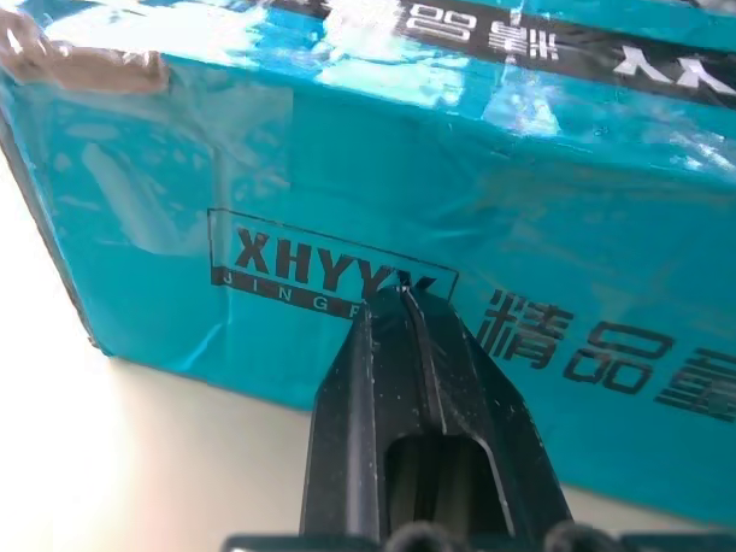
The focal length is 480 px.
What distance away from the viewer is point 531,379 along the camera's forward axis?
0.358 ft

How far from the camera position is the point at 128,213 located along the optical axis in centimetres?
10.1

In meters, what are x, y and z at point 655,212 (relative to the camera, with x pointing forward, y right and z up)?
(0.078, 0.047, 0.010)

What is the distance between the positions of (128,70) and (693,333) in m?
0.115

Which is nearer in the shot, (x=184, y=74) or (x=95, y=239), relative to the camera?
(x=184, y=74)

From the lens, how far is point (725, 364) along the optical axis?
9.4 centimetres

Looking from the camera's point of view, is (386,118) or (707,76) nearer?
(386,118)

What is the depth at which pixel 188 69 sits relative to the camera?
80mm

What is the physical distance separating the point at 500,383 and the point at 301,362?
0.064 metres

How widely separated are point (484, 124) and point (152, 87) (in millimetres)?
57

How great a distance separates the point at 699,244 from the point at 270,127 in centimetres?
7.6

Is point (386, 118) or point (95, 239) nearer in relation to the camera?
point (386, 118)

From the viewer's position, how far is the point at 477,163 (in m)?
0.079

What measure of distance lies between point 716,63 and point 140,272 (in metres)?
0.143

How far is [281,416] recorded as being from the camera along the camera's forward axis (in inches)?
5.40

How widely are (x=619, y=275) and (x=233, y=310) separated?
0.084 metres

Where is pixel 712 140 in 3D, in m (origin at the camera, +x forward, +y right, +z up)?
(0.083, 0.060, 0.024)

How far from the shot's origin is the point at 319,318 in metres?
0.112

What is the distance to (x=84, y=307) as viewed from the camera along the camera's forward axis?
12.3 cm

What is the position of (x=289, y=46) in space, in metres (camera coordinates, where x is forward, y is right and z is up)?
(0.086, -0.014, 0.042)

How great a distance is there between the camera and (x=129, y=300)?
0.392ft
